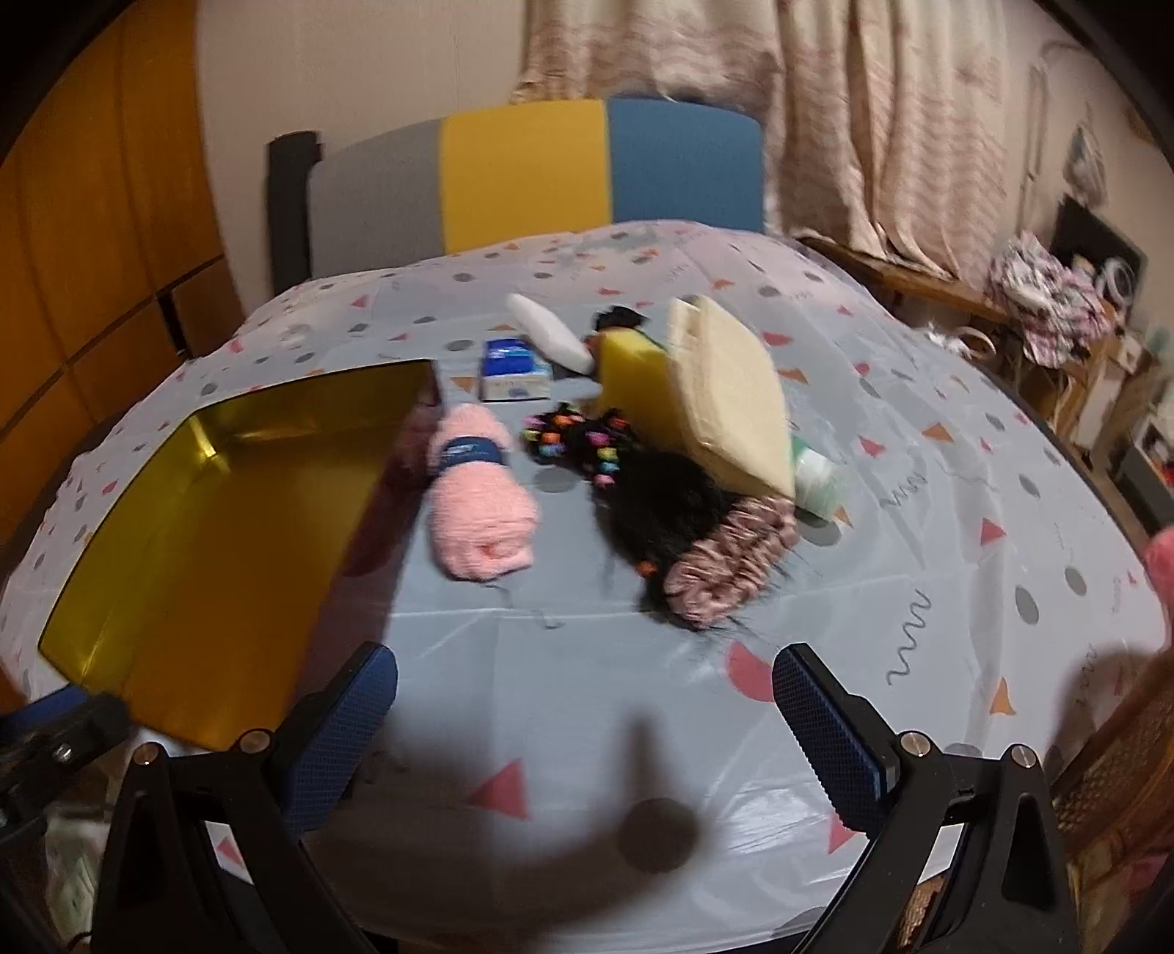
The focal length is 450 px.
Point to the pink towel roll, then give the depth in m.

(479, 507), 0.21 metres

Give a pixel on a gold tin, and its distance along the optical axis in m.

(221, 514), 0.27 metres

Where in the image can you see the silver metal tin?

Not in view.

